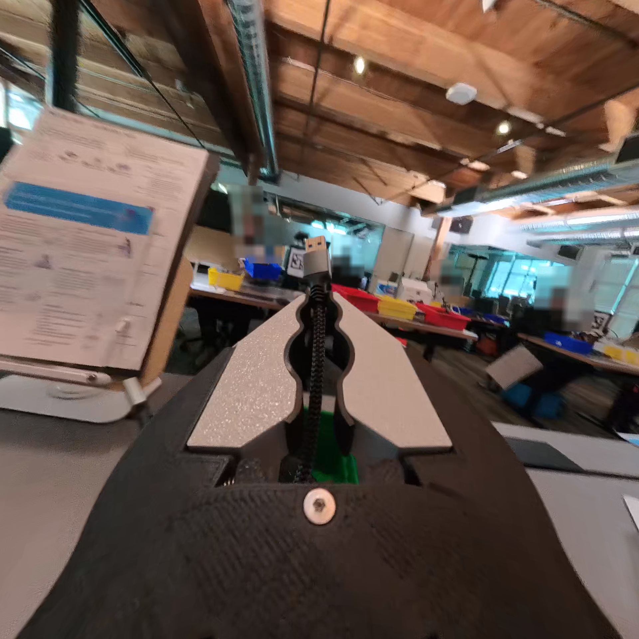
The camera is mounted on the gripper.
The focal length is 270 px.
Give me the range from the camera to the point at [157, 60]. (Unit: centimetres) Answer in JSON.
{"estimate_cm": 422.9}
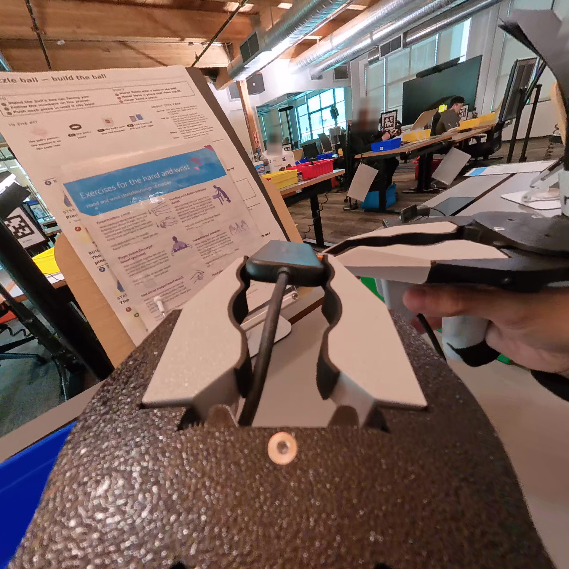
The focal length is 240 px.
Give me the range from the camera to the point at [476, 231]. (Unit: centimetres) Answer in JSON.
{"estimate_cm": 16.9}
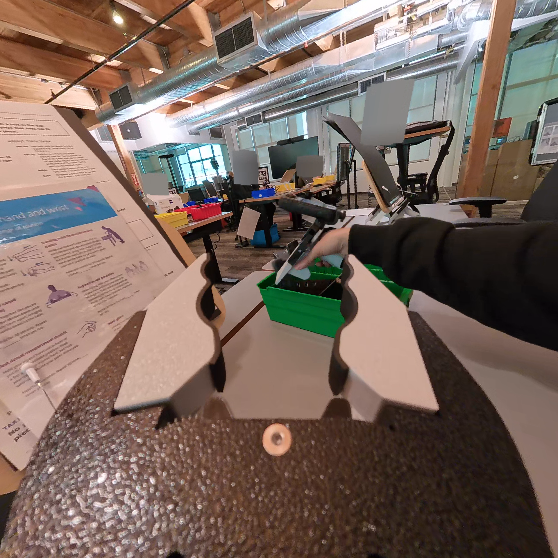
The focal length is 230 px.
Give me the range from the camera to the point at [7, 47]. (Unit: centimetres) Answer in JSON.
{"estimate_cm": 347.6}
